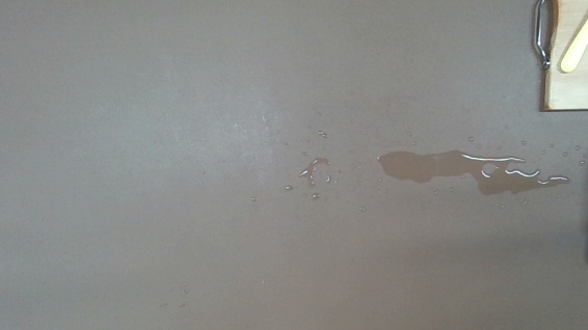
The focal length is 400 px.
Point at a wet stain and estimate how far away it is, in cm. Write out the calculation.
Position in the image: (495, 173)
Edge pixels: (379, 162), (567, 183)
Size in the image = sqrt((567 - 379)^2 + (183 - 162)^2) = 189 px
True size ≈ 28.7 cm
Distance from the camera = focal length * true size / size in the image = 400 * 28.7 / 189 = 60.7 cm
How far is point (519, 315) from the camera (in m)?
0.65
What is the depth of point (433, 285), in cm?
64.2
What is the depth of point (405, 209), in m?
0.62
